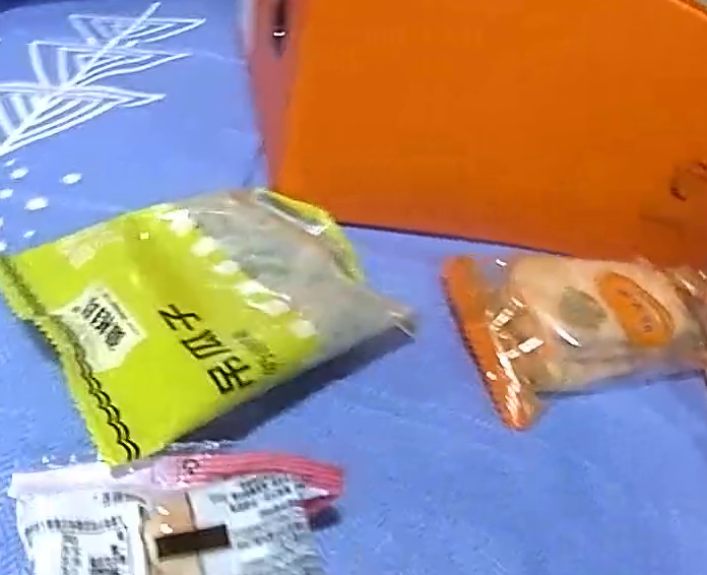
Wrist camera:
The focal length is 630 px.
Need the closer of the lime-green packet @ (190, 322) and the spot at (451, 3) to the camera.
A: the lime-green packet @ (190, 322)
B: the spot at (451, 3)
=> A
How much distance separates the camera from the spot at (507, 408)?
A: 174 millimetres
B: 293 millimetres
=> A
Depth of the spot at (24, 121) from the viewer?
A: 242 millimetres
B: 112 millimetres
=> A
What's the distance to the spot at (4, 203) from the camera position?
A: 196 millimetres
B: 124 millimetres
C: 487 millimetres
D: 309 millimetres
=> A
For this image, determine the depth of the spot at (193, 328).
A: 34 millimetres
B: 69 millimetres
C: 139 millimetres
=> C
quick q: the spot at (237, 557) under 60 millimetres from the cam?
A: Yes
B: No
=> B
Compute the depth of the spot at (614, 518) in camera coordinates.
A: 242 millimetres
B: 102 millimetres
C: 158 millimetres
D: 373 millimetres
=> C
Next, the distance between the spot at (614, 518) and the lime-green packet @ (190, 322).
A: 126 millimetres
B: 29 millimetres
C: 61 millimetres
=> A
